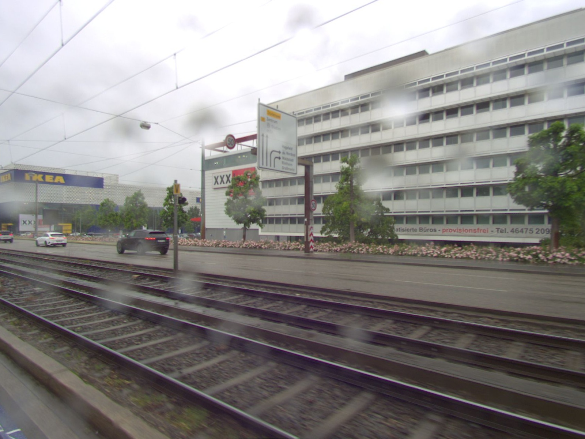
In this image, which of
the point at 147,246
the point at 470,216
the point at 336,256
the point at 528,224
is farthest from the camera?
the point at 470,216

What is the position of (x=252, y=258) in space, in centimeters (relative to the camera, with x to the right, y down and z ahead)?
(-248, 236, 2256)

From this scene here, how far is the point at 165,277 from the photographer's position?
12960mm

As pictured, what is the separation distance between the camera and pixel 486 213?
45026mm

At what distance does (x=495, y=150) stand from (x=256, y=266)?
133 ft

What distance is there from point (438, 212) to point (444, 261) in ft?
112

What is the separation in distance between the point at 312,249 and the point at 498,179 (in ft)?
108

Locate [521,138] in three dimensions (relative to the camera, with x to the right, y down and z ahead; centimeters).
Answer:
(2665, -918, 4408)

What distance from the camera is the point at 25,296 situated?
30.7 ft

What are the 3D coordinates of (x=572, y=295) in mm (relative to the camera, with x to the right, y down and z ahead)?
(6748, 1783, 9195)

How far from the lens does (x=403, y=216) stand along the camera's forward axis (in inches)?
2088

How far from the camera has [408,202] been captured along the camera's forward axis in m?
52.5

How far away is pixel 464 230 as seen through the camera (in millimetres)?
47869

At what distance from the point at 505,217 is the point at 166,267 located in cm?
4237

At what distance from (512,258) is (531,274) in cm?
416

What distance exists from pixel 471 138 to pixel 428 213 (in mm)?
10571

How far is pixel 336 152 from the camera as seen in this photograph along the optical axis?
194 feet

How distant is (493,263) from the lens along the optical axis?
62.2ft

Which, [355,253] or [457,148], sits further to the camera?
[457,148]

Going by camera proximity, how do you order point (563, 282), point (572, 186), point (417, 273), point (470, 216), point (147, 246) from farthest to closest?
1. point (470, 216)
2. point (147, 246)
3. point (572, 186)
4. point (417, 273)
5. point (563, 282)

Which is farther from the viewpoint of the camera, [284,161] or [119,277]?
[284,161]

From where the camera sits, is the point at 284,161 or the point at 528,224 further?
the point at 528,224

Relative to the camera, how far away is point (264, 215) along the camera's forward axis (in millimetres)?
31767
